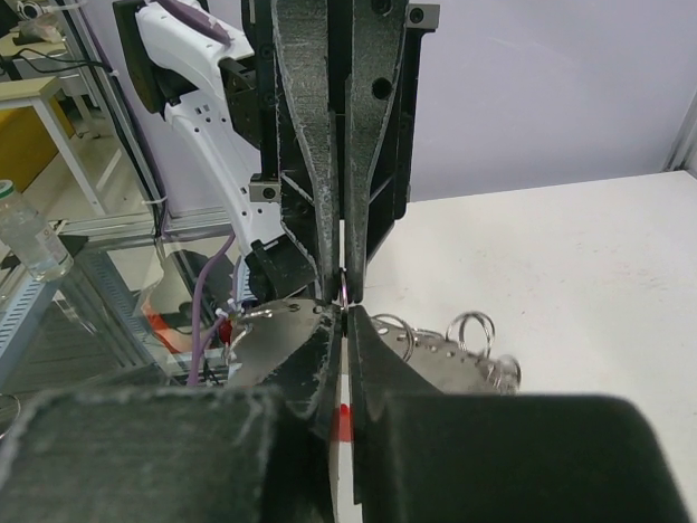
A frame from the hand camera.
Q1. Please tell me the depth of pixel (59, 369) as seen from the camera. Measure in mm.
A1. Around 718 mm.

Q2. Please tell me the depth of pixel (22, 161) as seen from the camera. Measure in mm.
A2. Around 2419 mm.

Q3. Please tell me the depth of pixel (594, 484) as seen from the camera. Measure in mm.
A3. Around 30 mm.

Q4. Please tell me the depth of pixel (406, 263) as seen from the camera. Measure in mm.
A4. Around 683 mm.

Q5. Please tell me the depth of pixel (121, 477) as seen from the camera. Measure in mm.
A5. Around 30 mm.

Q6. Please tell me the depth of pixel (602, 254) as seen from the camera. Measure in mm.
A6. Around 663 mm.

